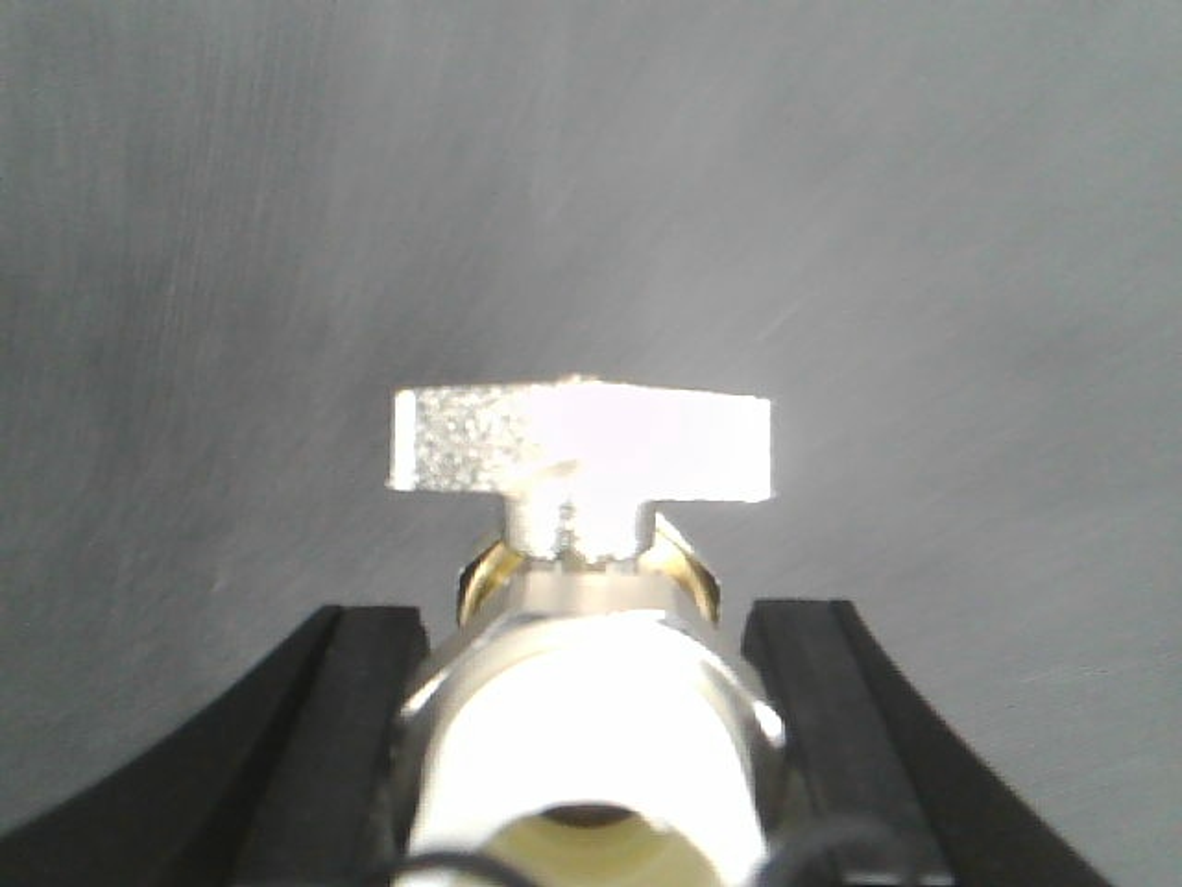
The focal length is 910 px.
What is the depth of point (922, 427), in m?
0.27
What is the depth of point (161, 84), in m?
0.25
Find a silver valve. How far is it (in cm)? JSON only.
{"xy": [582, 446], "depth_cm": 10.4}
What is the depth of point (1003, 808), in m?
0.08
